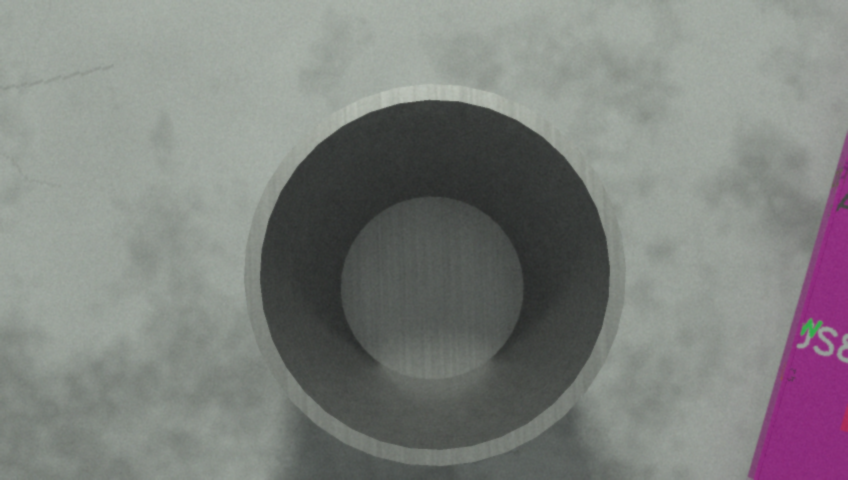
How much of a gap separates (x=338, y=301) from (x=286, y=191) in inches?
3.66

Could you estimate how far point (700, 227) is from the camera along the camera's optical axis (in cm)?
45.2

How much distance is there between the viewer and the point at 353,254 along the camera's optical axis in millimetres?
447

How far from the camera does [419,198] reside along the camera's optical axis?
1.470 feet

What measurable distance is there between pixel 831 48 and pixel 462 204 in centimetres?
10.0

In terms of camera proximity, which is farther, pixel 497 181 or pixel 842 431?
pixel 842 431

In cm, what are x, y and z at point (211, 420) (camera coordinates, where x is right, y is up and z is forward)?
(-5.2, -4.4, 44.9)

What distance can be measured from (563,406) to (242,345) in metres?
0.127

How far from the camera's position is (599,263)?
1.166ft

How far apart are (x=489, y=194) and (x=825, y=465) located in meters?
0.104

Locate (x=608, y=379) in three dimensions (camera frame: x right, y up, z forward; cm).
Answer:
(4.5, -3.4, 45.0)

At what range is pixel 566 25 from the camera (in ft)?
1.491

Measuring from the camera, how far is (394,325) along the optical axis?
1.465ft

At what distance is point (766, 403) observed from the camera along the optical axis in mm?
450

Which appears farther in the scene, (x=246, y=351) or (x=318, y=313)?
(x=246, y=351)

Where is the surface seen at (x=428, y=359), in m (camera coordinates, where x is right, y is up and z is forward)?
(0.001, -0.029, 0.446)

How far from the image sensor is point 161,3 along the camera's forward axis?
45.5 cm

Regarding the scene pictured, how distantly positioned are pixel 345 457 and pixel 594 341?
119 millimetres

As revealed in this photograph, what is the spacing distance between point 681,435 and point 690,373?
0.050 feet

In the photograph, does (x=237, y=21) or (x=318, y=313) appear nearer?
(x=318, y=313)

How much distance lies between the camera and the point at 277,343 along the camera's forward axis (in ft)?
1.144
